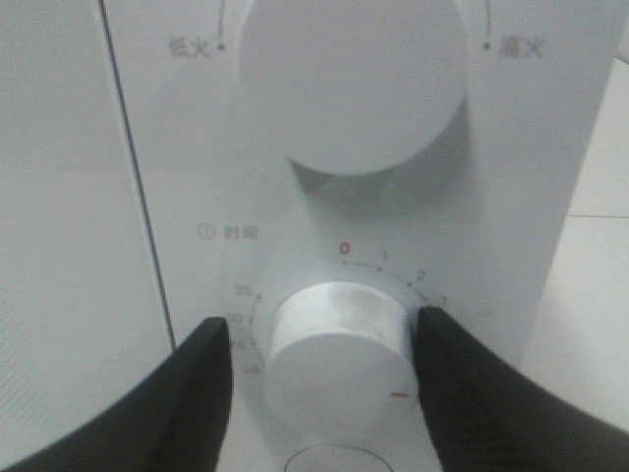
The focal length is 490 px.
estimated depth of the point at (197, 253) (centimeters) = 11.3
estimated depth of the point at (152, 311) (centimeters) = 12.5
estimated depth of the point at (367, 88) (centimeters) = 7.6
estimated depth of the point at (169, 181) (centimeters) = 10.4
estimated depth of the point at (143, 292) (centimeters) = 12.2
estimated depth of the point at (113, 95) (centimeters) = 9.5
